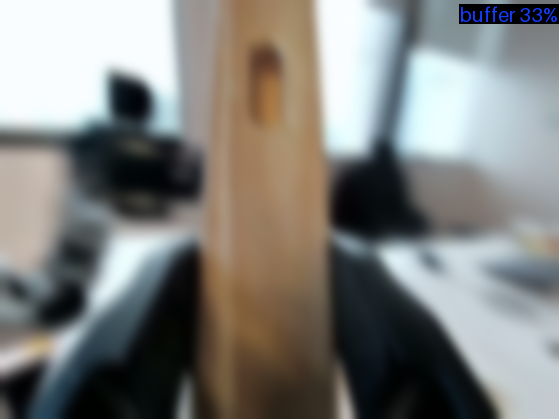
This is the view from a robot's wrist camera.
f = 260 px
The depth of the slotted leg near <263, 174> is 3 inches.
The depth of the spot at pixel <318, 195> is 3 inches.
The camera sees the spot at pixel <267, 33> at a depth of 3 inches.
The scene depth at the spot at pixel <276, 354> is 3 inches.
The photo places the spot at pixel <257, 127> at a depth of 3 inches.
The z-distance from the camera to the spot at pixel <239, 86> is 3 inches.
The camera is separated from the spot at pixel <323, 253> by 3 inches.
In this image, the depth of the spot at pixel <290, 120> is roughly 3 inches.
